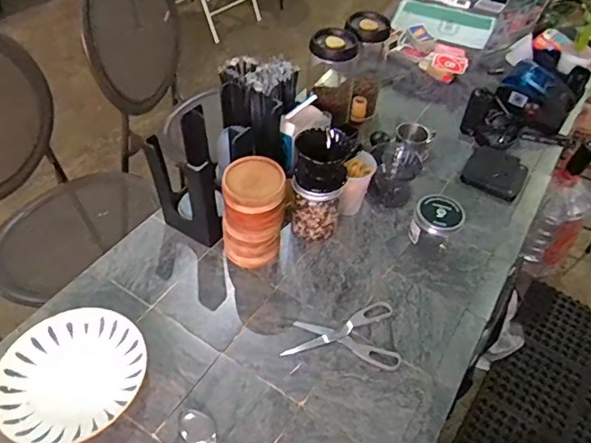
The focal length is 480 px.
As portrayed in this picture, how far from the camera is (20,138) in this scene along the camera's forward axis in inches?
49.67

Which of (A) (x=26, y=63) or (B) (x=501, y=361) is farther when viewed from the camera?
(B) (x=501, y=361)

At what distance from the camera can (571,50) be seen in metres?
1.425

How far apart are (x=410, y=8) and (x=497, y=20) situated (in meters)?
0.297

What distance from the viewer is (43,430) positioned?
0.674m

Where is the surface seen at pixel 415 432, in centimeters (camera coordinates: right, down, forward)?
(17.6, 30.9, 69.8)

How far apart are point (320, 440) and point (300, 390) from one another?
0.077m

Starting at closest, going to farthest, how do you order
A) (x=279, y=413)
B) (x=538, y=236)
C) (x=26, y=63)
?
(x=279, y=413), (x=26, y=63), (x=538, y=236)

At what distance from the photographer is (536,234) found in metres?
2.056

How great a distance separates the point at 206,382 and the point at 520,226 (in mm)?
699

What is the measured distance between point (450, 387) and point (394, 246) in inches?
11.22

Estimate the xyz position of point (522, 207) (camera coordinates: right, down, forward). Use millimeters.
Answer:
(498, -31, 1039)

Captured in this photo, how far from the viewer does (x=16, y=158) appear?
127.7cm

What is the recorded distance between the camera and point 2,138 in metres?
1.240

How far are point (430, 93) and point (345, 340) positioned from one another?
0.791 meters

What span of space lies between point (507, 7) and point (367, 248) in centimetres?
95.1

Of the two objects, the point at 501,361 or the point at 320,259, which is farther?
the point at 501,361

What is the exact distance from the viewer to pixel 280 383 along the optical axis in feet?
2.435

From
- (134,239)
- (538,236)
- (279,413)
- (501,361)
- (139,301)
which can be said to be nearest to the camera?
(279,413)

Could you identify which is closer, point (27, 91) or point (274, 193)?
point (274, 193)

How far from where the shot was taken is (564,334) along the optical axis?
1.973 m

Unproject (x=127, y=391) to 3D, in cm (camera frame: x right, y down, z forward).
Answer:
(-24.1, 24.6, 70.7)

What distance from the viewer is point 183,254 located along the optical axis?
2.951 feet
